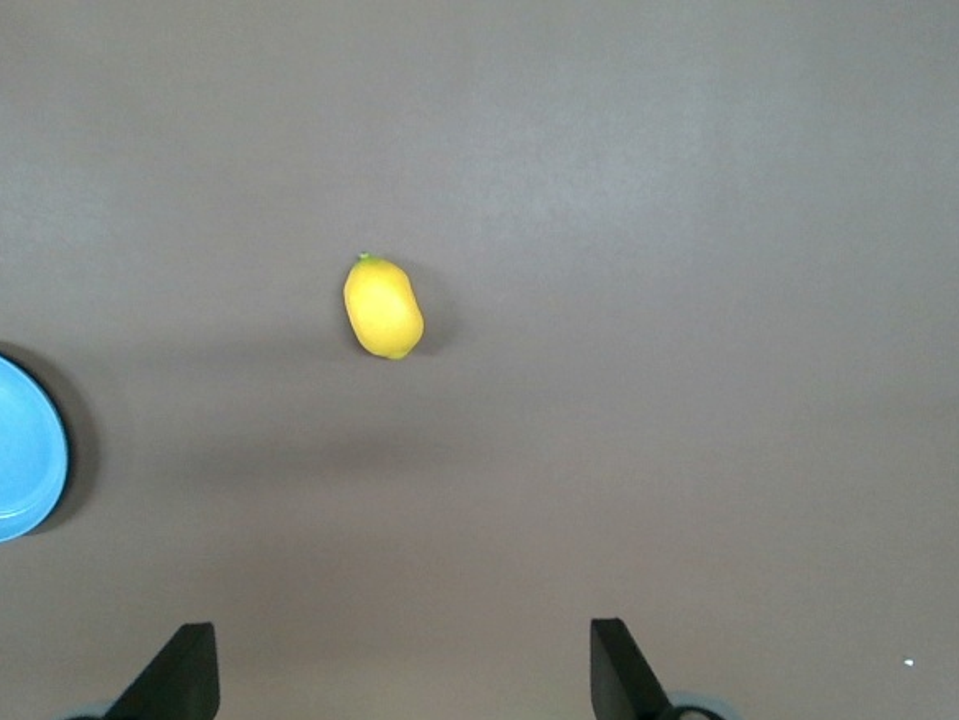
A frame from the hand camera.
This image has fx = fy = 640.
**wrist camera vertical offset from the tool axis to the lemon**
8.1 cm up.

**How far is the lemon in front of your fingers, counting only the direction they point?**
36.8 cm.

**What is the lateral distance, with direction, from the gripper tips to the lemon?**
3.5 cm left.

